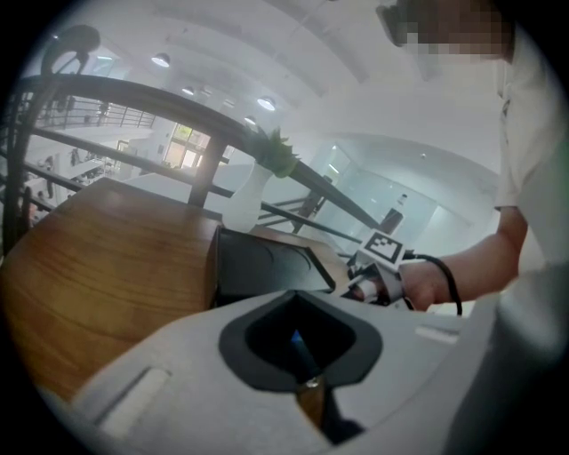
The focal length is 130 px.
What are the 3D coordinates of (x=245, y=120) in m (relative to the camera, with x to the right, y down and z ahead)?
(-1.964, -4.545, 4.718)

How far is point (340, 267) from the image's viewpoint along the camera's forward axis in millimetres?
630

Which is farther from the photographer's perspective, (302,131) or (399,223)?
(302,131)

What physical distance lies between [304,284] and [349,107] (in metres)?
3.429

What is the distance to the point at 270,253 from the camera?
27.5cm

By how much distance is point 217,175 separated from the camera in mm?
1578

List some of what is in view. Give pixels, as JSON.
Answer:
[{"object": "dark blade", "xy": [306, 361]}]

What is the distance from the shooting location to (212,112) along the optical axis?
0.308 metres

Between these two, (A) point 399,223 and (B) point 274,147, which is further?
(A) point 399,223

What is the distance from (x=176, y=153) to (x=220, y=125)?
709.6cm

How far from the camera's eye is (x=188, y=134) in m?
4.425

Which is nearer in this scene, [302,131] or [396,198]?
[396,198]

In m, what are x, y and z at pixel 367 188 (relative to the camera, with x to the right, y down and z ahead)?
(2.312, -1.158, 3.735)

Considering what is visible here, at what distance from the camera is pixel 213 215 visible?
0.401 meters

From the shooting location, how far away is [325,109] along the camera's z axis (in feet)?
9.093

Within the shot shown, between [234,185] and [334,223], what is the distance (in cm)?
339.6

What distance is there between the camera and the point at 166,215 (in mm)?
275

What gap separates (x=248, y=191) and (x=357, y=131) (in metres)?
2.569
